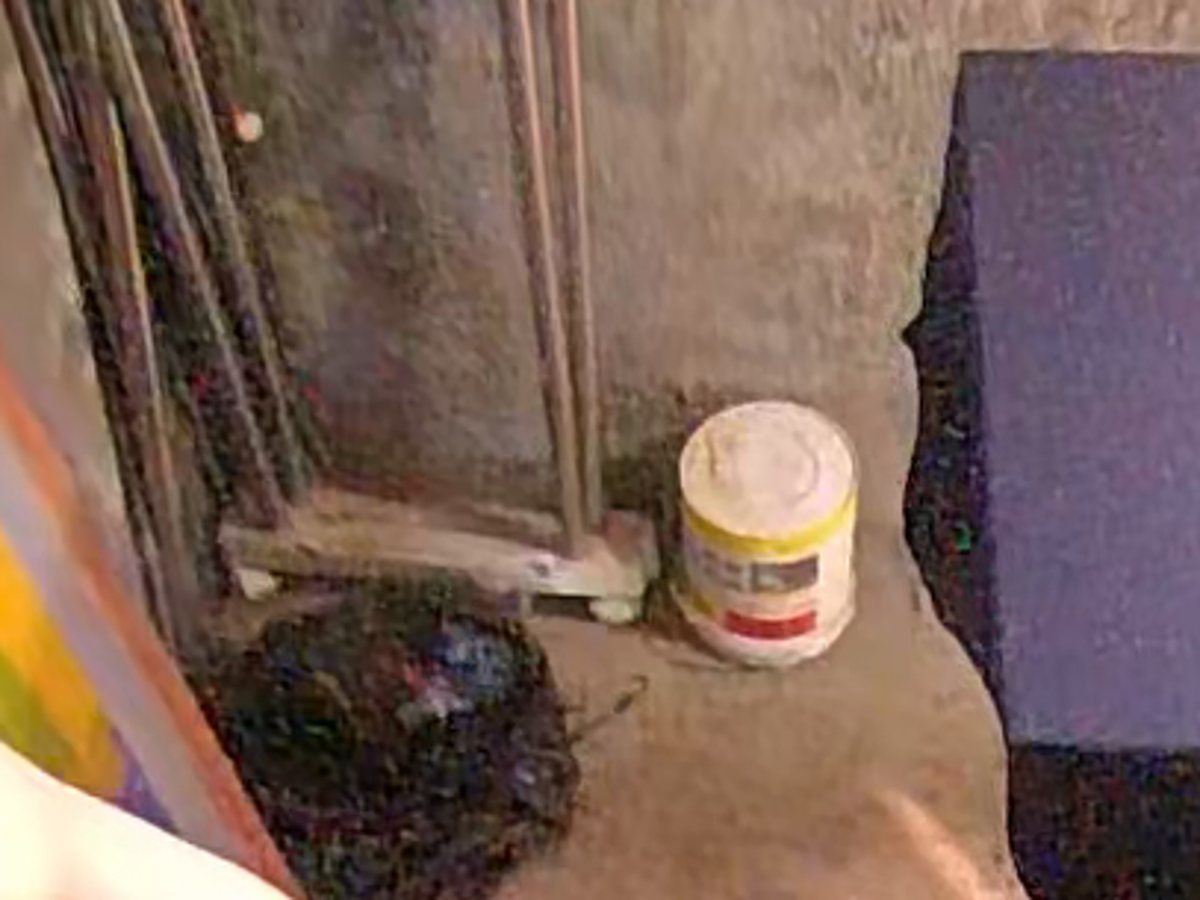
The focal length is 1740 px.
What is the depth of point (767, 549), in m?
1.577
